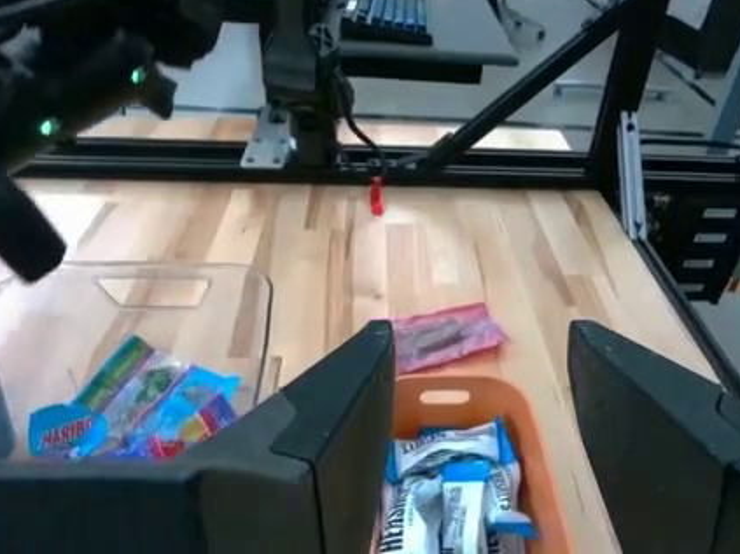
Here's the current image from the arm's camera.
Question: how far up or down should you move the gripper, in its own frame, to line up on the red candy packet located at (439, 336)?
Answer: 182mm down

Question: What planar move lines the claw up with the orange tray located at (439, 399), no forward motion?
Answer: 6mm left; 173mm down

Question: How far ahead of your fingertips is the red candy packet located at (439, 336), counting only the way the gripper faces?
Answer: 329mm

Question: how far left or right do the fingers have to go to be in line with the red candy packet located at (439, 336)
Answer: 5mm left

